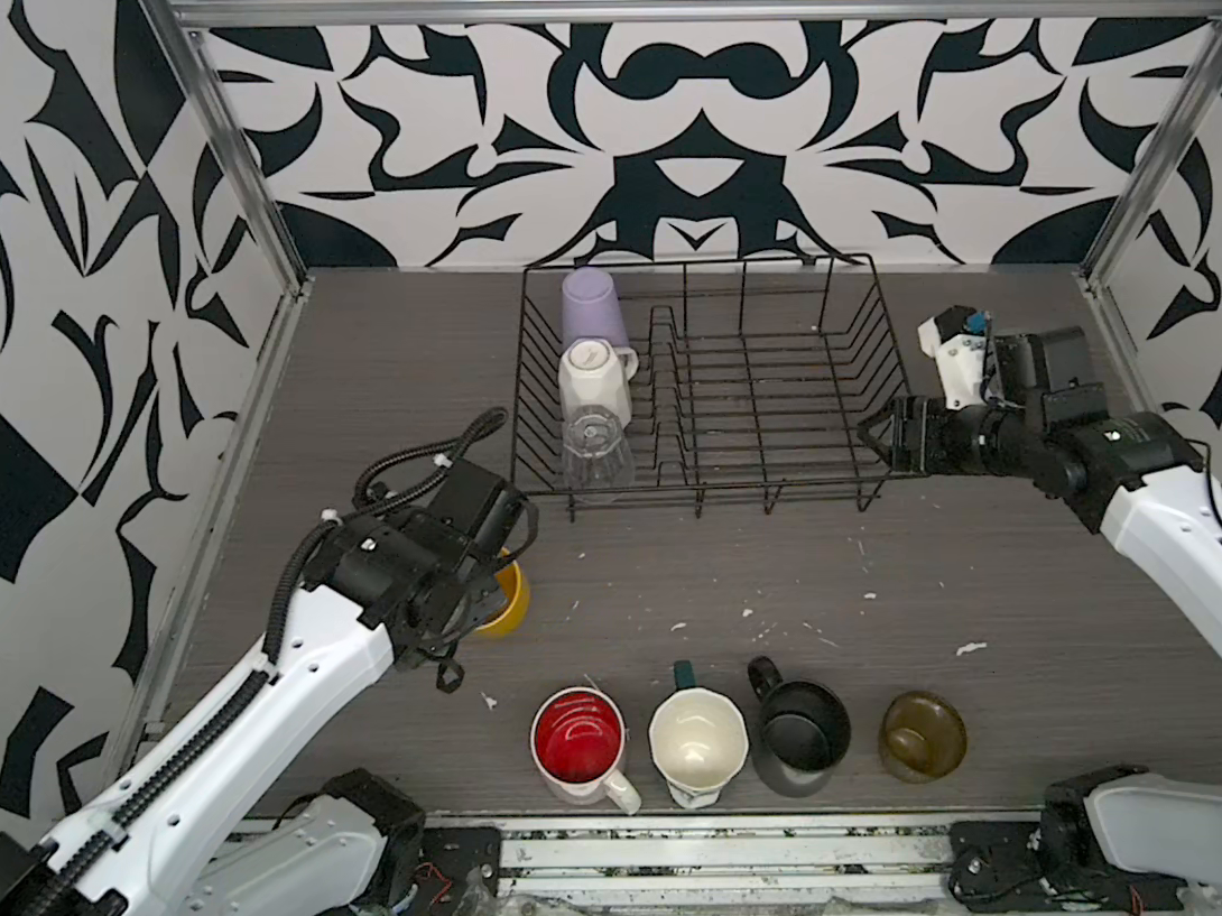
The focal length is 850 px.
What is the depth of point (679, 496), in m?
0.97
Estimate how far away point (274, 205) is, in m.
1.19
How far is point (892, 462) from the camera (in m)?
0.73
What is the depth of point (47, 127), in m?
0.79
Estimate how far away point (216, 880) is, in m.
0.52
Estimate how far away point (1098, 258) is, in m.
1.24
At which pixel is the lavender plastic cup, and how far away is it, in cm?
(591, 297), 99.6 cm
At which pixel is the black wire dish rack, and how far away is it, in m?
(757, 381), 1.080 m
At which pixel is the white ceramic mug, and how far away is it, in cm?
(590, 370), 95.1 cm
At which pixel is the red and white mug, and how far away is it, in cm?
(576, 732), 81.4 cm
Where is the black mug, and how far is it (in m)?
(805, 725), 0.830 m
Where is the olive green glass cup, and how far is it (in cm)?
(923, 732), 82.2 cm
